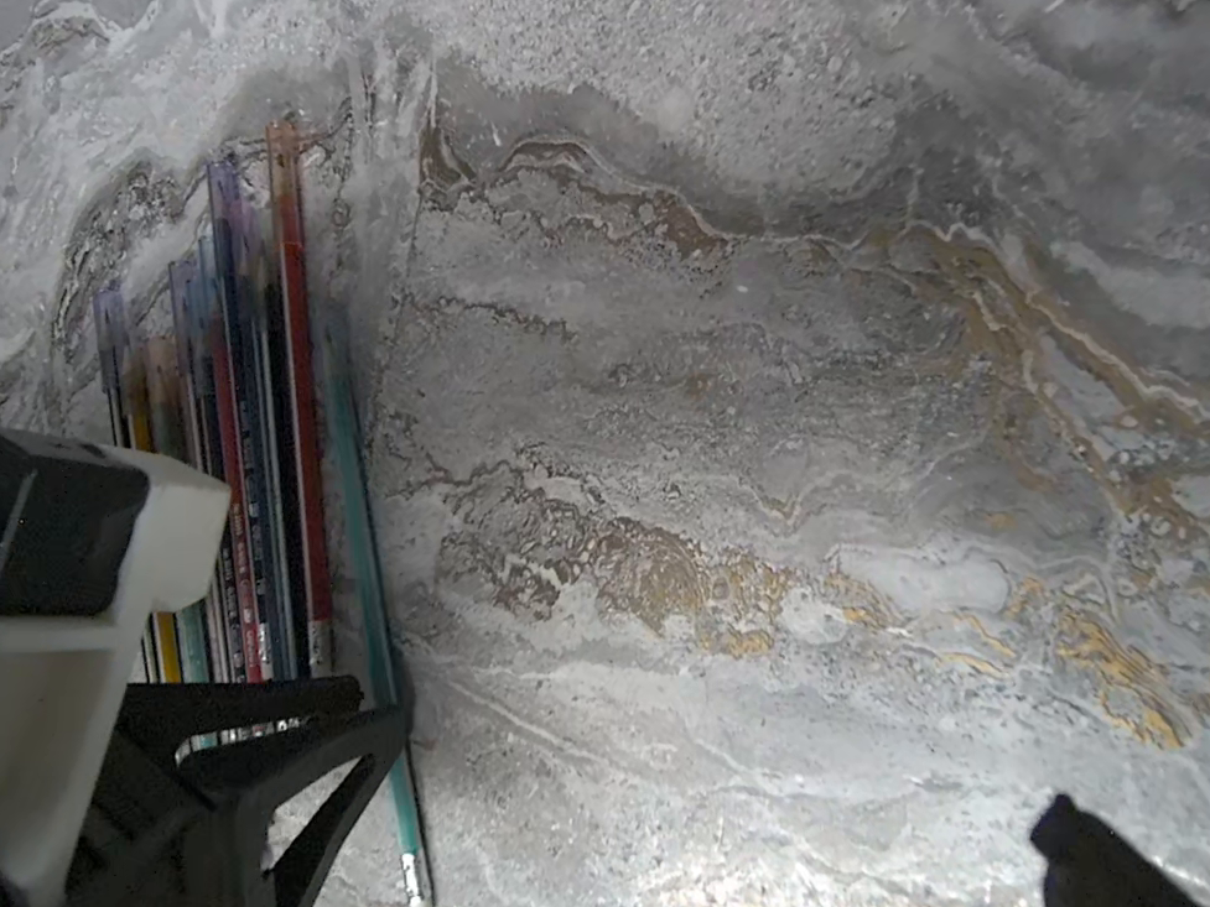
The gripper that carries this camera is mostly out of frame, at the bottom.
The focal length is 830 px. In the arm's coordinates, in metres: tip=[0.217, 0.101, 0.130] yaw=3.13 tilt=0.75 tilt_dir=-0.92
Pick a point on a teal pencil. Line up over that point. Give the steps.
Teal pencil: pixel (356, 493)
Where the gripper would land: (900, 670)
Error right in the picture ≈ -0.188 m
Error up in the picture ≈ 0.038 m
Picture right, in the arm's axes = (cos(yaw), sin(yaw)) = (cos(3.13), sin(3.13)) = (-1.000, 0.012)
Picture up, in the arm's axes = (-sin(yaw), cos(yaw)) = (-0.012, -1.000)
Move = error right × picture right + error up × picture up = -0.188 × (-1.000, 0.012) + 0.038 × (-0.012, -1.000) = (0.188, -0.040) m
New position = tip + move = (0.217, 0.101) + (0.188, -0.040) = (0.405, 0.061) m
Length of the move = √(0.188² + (-0.040)²) = 0.192 m
Lined up already (within 0.02 m)? 0.192 ≥ 0.02, so no
